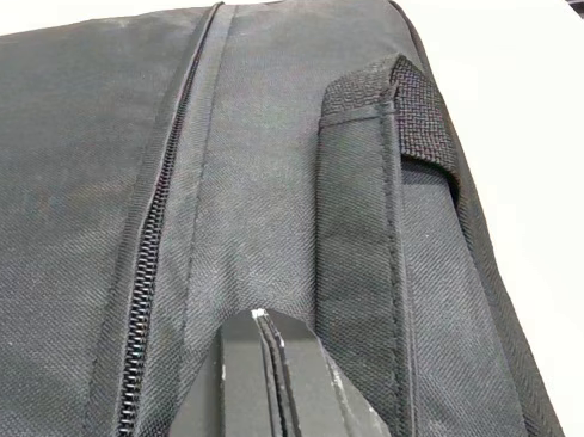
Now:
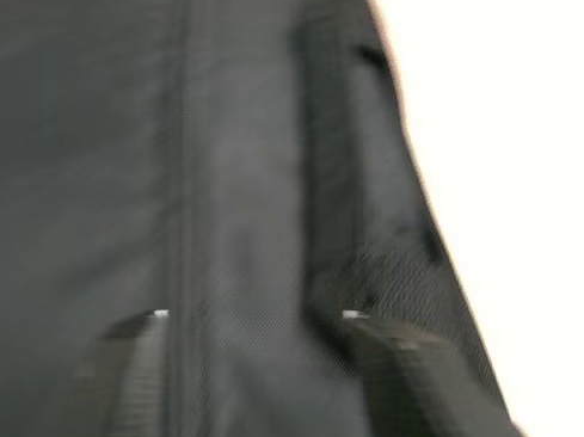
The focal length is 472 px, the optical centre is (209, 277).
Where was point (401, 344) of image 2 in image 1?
on the gripper
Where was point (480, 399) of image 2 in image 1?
on the gripper
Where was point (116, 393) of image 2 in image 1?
on the gripper
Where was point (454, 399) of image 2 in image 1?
on the gripper
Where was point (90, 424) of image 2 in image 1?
on the gripper
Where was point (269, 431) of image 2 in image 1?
out of view
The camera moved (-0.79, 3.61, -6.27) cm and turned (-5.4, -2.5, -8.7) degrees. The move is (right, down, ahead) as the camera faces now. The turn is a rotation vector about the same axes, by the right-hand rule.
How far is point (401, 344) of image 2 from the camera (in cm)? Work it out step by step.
Match in image 1: it moves with the camera, so can't triangulate
Depth by eye ≈ 7.7 cm
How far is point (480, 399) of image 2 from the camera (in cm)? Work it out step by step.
Match in image 1: it moves with the camera, so can't triangulate
Depth by eye ≈ 6.5 cm
